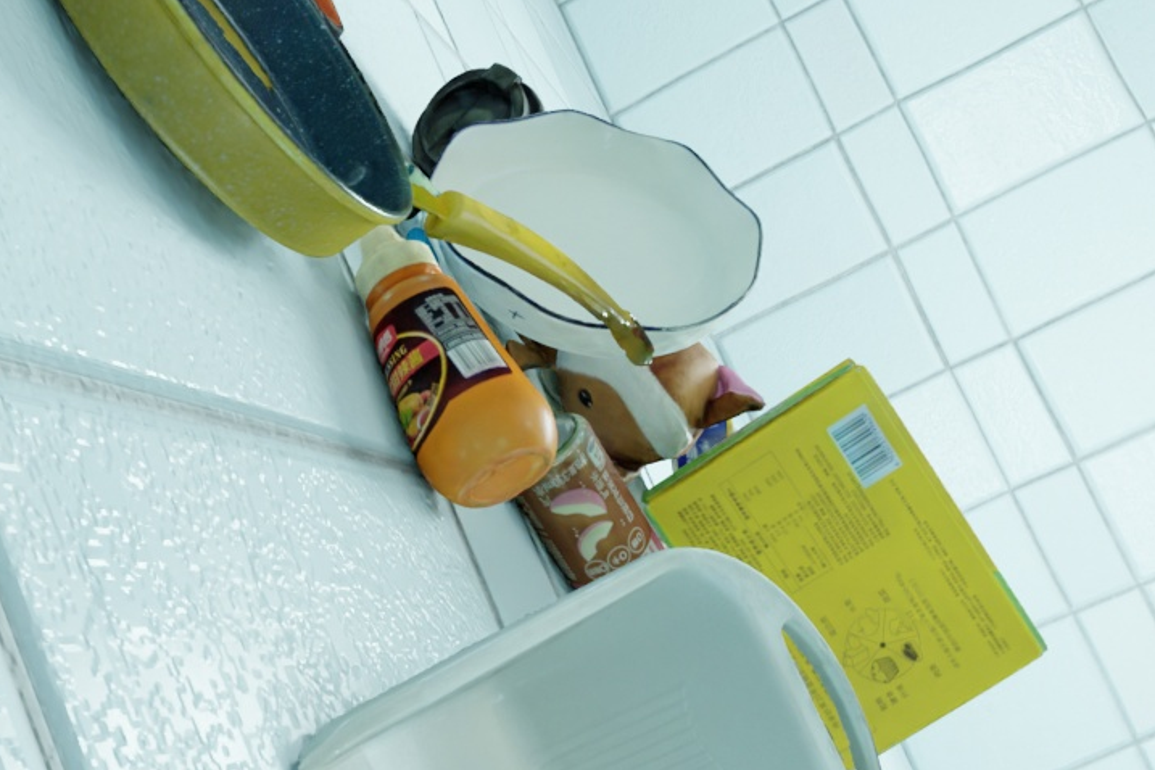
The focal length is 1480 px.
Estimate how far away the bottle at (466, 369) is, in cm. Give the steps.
Endpoints: (359, 243), (543, 478)
True size ≈ 14.1 cm
Size in the image = sqrt((543 - 359)^2 + (478 - 243)^2) = 298 px
Distance = focal length * true size / size in the image = 1480 * 14.1 / 298 = 70.0 cm
